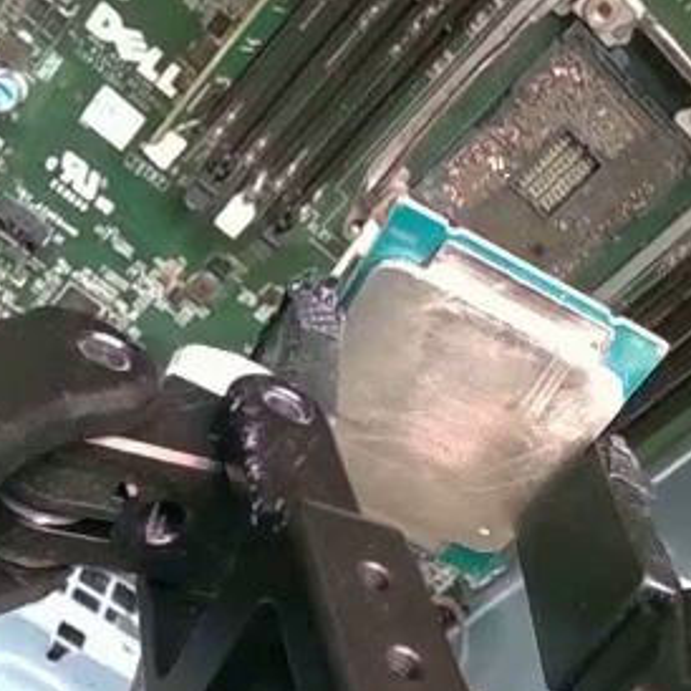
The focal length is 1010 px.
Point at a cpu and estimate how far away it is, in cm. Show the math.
Location: (465, 407)
Endpoints: (341, 322), (571, 458)
Size in pixels = √((571 - 341)² + (458 - 322)²) = 267 px
True size ≈ 4.0 cm
Depth = focal length × true size / size in pixels = 1010 × 4.0 / 267 = 15.1 cm
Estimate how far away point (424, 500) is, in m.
0.156
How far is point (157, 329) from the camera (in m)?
0.294
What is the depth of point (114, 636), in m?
0.265
